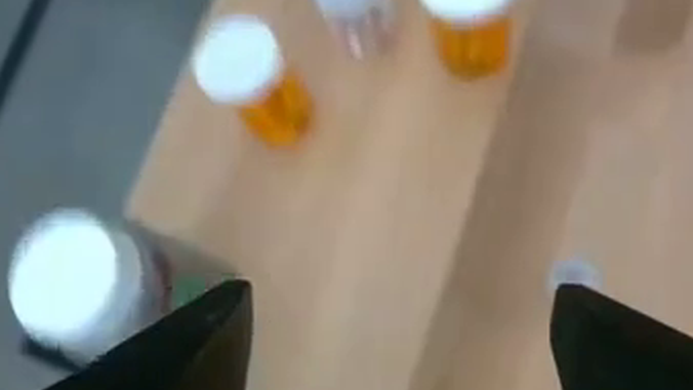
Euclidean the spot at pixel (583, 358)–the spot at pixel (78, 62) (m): 1.612
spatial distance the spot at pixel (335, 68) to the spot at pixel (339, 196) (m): 0.080
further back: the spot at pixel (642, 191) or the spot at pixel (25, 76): spot at pixel (25, 76)
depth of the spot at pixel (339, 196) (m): 0.369
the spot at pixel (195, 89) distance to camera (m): 0.417
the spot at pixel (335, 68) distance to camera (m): 0.396
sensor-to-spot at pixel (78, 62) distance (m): 1.530
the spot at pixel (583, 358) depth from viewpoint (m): 0.093
